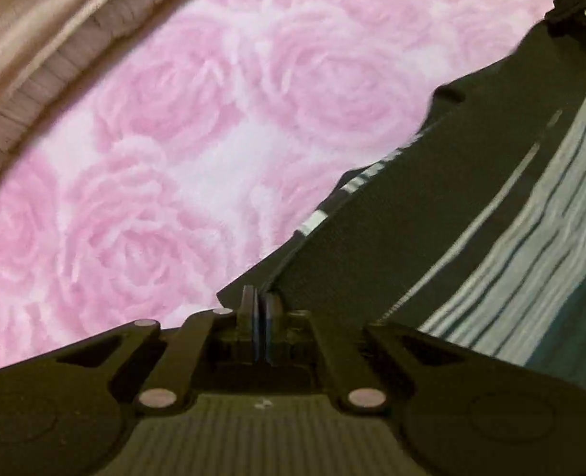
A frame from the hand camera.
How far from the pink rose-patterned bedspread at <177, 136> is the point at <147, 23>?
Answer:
about 12.8 cm
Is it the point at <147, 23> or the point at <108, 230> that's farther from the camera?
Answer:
the point at <147, 23>
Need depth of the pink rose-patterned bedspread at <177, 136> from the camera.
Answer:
about 21.2 cm
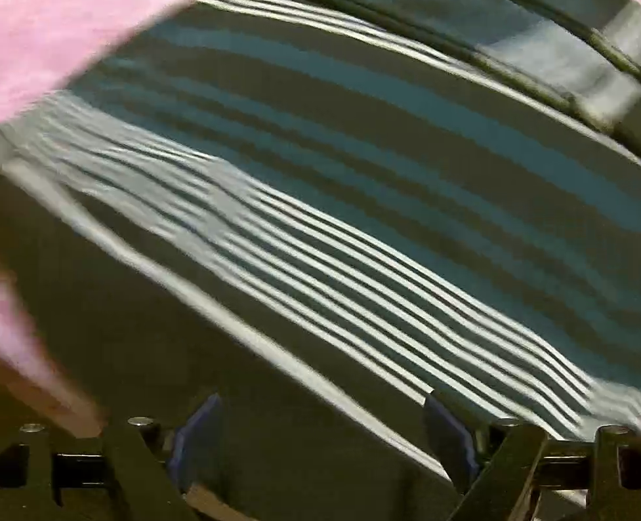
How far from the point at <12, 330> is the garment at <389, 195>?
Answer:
about 22.8 cm
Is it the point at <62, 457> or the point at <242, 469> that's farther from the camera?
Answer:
the point at <242, 469>
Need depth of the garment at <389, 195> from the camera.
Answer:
about 27.3 cm
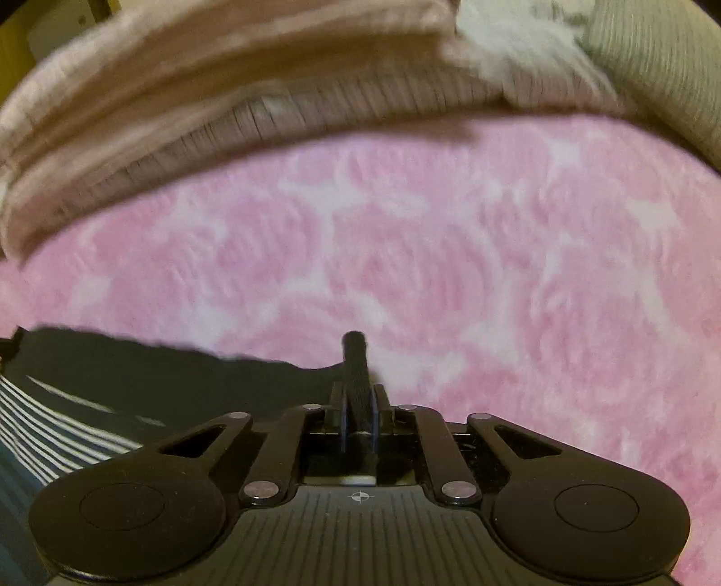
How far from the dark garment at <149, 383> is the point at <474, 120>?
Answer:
about 39.9 cm
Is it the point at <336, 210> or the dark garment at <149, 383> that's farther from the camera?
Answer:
the point at <336, 210>
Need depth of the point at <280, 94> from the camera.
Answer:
about 29.3 cm
